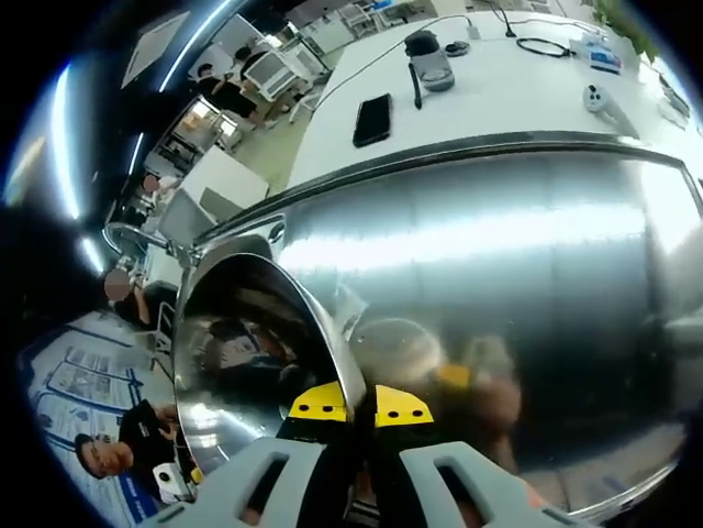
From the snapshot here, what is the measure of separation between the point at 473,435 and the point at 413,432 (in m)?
0.12

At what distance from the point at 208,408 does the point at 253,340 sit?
0.09m

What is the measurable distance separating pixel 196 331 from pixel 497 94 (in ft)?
1.74

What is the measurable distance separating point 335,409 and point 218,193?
1.99m

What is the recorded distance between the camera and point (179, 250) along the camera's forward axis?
0.53 m

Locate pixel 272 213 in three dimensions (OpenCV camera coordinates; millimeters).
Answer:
(-151, -93, 357)

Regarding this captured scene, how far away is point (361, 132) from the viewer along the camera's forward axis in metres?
0.38

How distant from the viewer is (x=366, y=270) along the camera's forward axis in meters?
0.23

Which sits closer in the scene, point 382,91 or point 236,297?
point 236,297

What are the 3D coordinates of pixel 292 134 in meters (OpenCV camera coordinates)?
(-0.808, -1.531, 2.219)

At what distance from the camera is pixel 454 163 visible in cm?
21.7

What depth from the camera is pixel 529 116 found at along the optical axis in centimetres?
22.5

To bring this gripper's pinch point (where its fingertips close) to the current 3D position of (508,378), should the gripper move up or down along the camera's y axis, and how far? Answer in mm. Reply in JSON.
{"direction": "down", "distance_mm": 26}

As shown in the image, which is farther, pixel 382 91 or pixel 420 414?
pixel 382 91

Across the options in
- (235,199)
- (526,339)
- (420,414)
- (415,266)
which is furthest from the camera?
(235,199)

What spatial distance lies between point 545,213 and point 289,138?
2724 mm

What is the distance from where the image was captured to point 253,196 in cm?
187.6

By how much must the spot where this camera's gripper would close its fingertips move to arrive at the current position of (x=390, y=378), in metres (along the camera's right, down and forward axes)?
(0.011, 0.037, 0.054)

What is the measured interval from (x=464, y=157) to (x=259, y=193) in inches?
83.81

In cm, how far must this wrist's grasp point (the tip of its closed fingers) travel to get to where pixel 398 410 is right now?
5.1

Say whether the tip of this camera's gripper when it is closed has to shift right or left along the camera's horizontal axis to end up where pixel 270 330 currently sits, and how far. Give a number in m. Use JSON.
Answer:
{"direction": "left", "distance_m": 0.083}

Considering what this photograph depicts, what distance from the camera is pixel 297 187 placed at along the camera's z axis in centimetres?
33.3

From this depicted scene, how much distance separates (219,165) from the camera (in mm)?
1530

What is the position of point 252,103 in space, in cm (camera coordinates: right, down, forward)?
(-163.1, -241.8, 244.4)

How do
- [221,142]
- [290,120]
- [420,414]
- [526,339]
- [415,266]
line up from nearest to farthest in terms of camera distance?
1. [420,414]
2. [526,339]
3. [415,266]
4. [290,120]
5. [221,142]

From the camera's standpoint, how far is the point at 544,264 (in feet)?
0.48

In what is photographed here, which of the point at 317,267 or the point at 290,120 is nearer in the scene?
the point at 317,267
